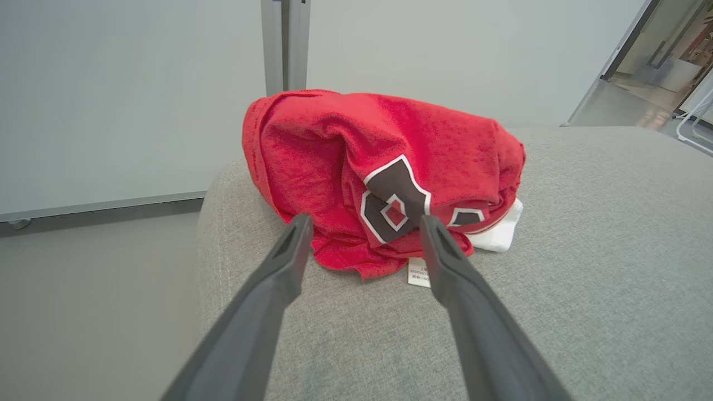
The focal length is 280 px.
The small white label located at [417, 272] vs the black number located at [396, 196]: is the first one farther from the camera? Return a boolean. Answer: True
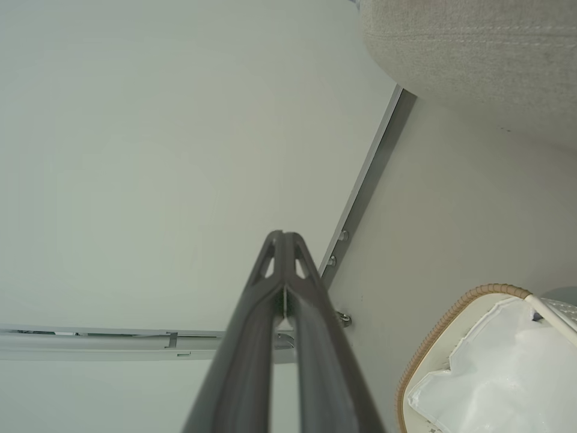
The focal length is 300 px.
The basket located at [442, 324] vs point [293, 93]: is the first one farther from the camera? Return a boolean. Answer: False
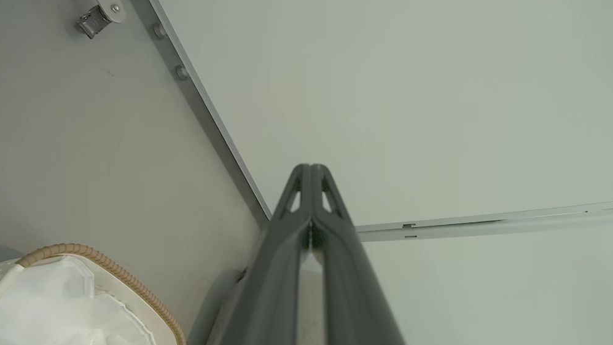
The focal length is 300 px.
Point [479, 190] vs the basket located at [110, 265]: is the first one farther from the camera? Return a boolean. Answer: True
